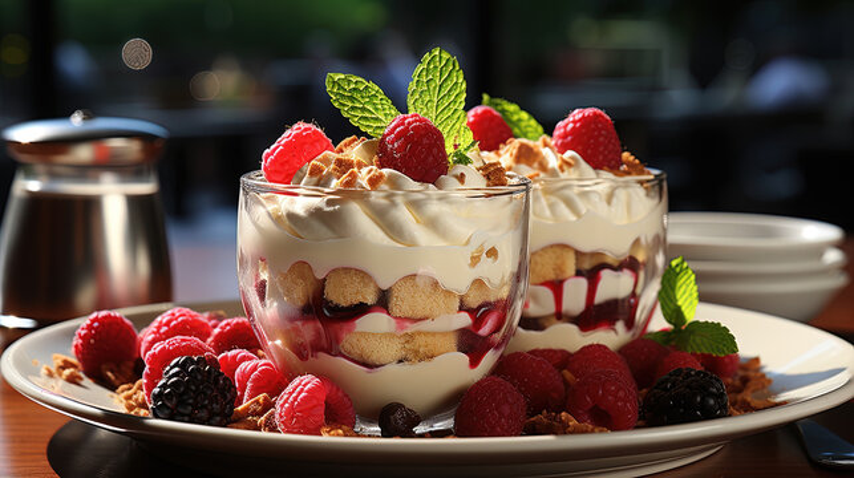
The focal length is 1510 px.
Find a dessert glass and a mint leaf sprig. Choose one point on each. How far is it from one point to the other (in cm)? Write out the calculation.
Dessert glass: pixel (384, 286), depth ≈ 42.9 cm
Mint leaf sprig: pixel (420, 98), depth ≈ 47.7 cm
Difference across the image ≈ 5.9 cm
Depth difference = 47.7 − 42.9 = 4.8 cm
Total distance = √(difference across the image² + depth difference²) = √(5.9² + 4.8²) = 7.6 cm
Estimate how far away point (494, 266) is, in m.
0.444
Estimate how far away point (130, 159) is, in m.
0.617
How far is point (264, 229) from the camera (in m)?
0.443
